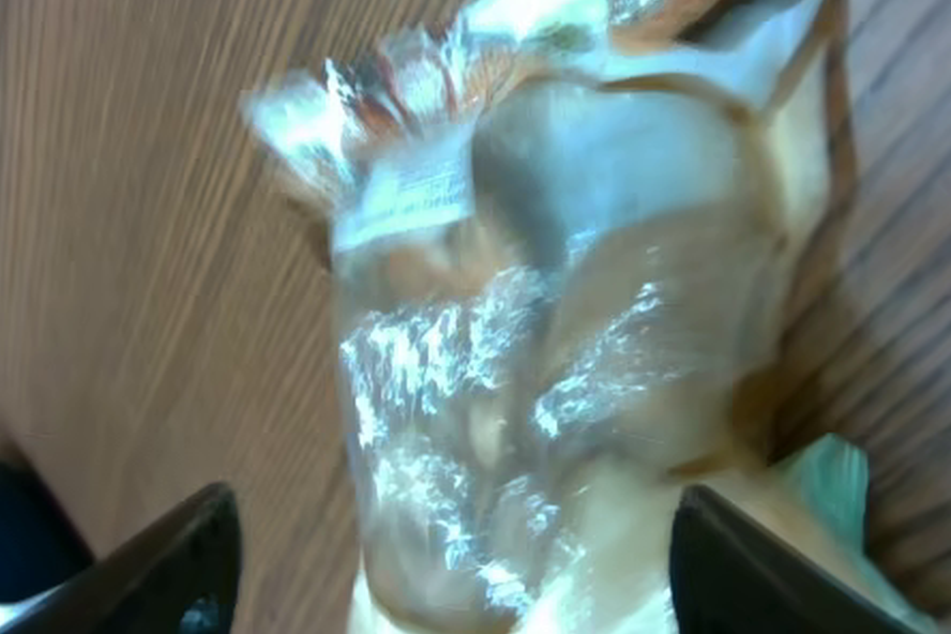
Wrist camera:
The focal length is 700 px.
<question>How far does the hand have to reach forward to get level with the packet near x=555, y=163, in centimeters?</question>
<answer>Estimated 7.5 cm.</answer>
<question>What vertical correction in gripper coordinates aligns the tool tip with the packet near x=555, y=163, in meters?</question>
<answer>Move the gripper 0.029 m up.</answer>
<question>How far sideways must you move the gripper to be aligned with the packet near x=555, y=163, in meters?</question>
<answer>0.022 m right or so.</answer>
